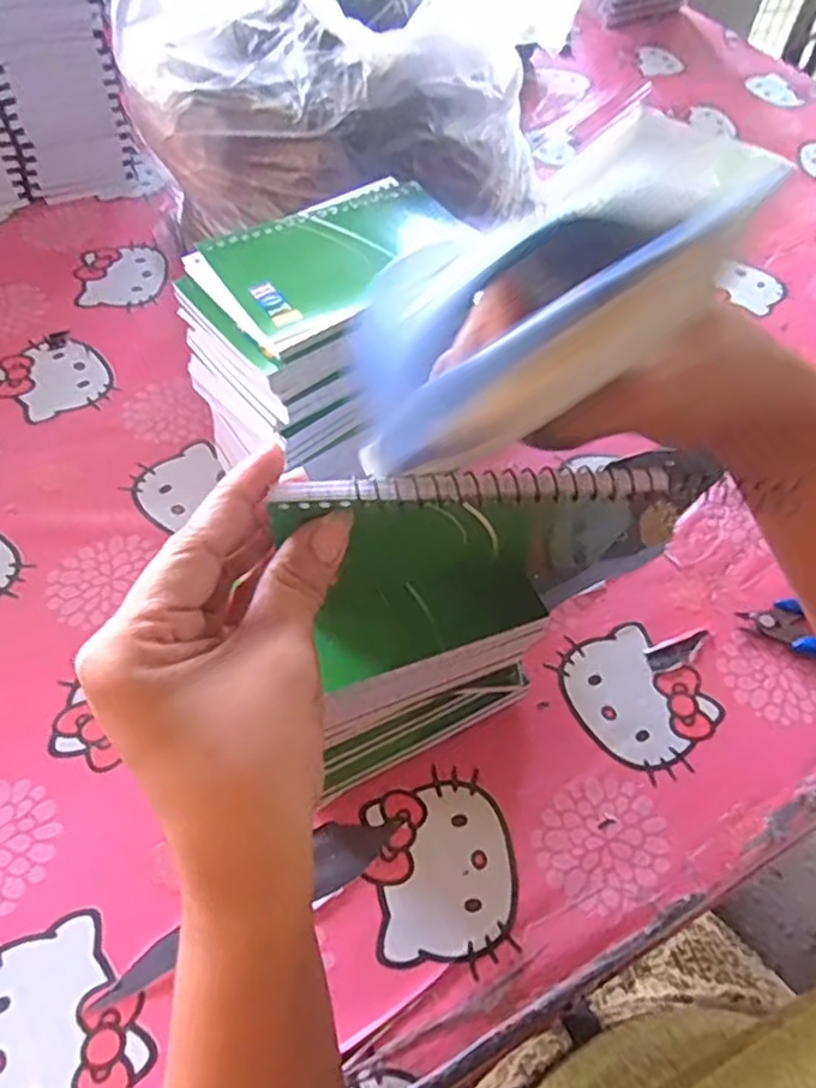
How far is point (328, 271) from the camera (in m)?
0.36
